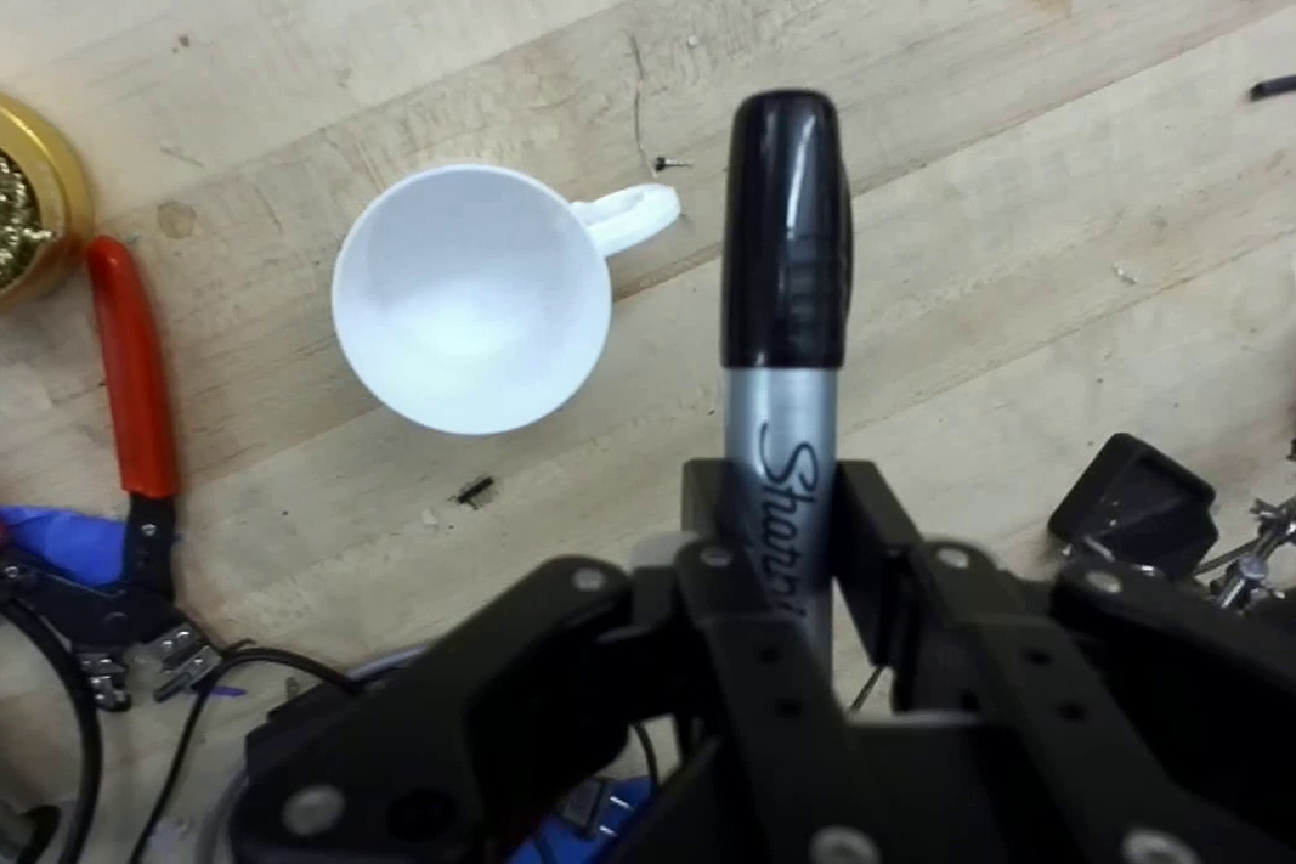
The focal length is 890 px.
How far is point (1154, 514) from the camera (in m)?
0.400
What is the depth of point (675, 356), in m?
0.341
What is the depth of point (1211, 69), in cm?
34.5
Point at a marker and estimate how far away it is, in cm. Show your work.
Pixel: (788, 193)
Opposite edges: (727, 379), (836, 382)
Span in the image = sqrt((836 - 727)^2 + (382 - 379)^2) = 109 px
Real span ≈ 2.0 cm
Depth = focal length * real span / span in the image = 890 * 2.0 / 109 = 16.3 cm
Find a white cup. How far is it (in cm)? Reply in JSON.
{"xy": [469, 272], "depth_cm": 29.4}
